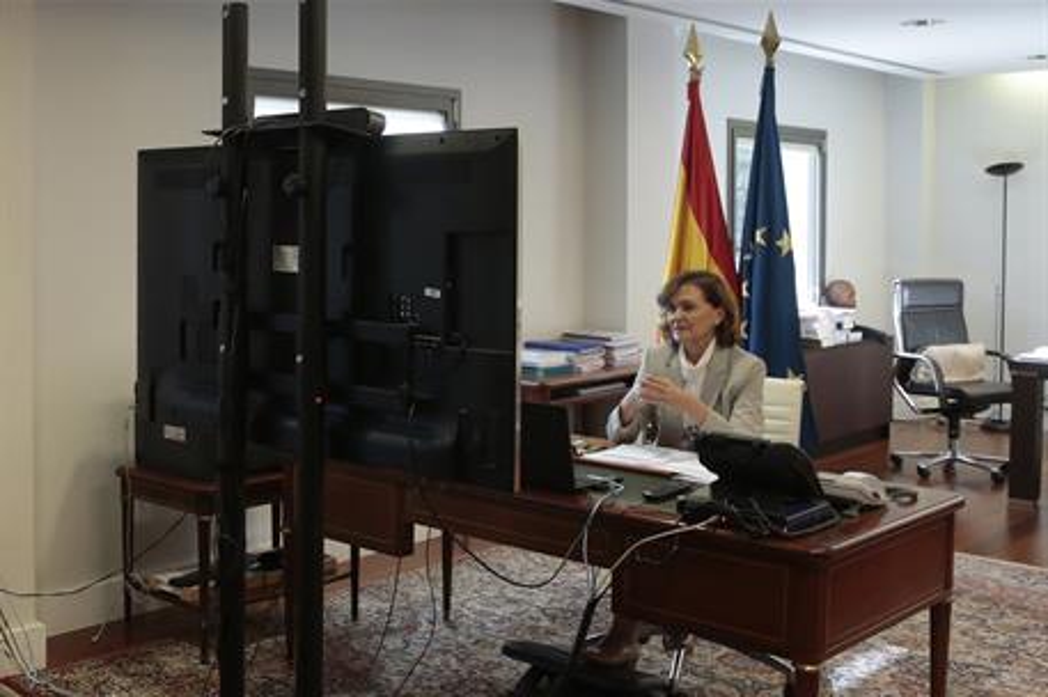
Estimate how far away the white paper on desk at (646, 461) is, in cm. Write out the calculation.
Opposite edges: (584, 454), (715, 479)
Real span ≈ 35.2 cm
Span in the image = sqrt((715 - 584)^2 + (479 - 454)^2) = 133 px
Focal length ≈ 1200 px
Distance = focal length * real span / span in the image = 1200 * 35.2 / 133 = 317.6 cm
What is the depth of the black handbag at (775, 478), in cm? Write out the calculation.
Opposite edges: (709, 498), (838, 513)
Real span ≈ 26.8 cm
Span in the image = sqrt((838 - 709)^2 + (513 - 498)^2) = 130 px
Distance = focal length * real span / span in the image = 1200 * 26.8 / 130 = 247.4 cm
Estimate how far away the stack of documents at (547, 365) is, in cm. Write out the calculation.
Opposite edges: (520, 365), (574, 368)
Real span ≈ 22.6 cm
Span in the image = sqrt((574 - 520)^2 + (368 - 365)^2) = 54 px
Distance = focal length * real span / span in the image = 1200 * 22.6 / 54 = 502.2 cm
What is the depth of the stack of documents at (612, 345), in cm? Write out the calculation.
Opposite edges: (561, 337), (638, 340)
Real span ≈ 34.4 cm
Span in the image = sqrt((638 - 561)^2 + (340 - 337)^2) = 77 px
Distance = focal length * real span / span in the image = 1200 * 34.4 / 77 = 536.1 cm
